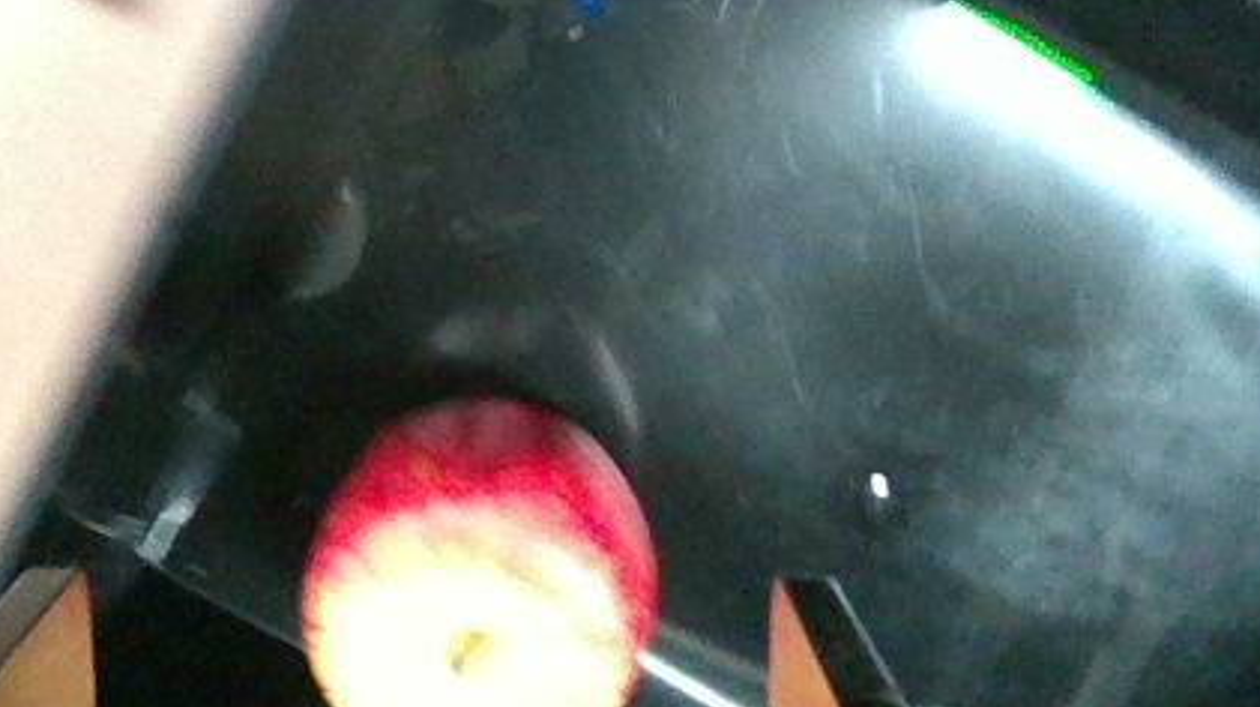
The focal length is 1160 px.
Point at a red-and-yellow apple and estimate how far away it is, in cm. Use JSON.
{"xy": [480, 591], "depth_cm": 21.5}
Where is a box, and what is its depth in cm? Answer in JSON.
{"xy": [974, 247], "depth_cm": 26.0}
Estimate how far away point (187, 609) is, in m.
0.29
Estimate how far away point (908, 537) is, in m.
0.27
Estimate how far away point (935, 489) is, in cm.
27.1
